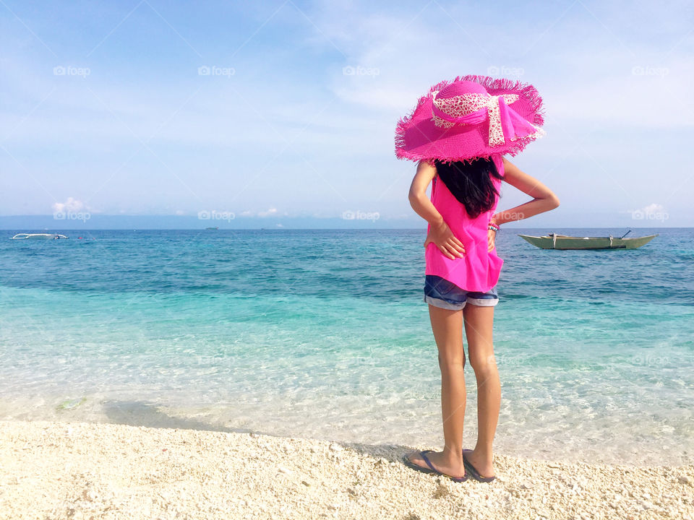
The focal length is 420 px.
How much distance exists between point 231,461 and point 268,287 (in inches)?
447

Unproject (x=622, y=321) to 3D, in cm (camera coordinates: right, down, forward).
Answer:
(554, 124, 838)

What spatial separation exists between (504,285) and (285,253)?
19767mm

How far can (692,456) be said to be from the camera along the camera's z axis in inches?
118

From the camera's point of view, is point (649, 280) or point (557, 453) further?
point (649, 280)

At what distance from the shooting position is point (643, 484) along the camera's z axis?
2441mm

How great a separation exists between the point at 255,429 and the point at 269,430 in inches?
5.1

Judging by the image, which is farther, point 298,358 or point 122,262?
point 122,262

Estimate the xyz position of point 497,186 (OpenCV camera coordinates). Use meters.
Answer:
(0.86, -0.42, 2.37)

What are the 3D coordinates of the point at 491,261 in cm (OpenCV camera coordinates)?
(81, 1, 233)

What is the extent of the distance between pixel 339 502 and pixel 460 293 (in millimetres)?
1318

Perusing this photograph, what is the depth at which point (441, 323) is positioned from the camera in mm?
2357

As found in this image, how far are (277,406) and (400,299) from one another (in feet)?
24.5

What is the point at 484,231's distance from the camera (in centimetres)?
236

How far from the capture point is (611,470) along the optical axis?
262 cm

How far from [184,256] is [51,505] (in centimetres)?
2684

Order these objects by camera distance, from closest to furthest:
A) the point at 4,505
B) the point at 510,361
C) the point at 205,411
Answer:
the point at 4,505 → the point at 205,411 → the point at 510,361

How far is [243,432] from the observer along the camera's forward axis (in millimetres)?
3631

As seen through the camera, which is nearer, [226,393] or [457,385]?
[457,385]

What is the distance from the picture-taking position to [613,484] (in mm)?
2443

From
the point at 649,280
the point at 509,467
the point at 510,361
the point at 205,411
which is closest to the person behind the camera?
the point at 509,467

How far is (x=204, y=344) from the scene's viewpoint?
677 centimetres

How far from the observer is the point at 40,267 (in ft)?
68.2
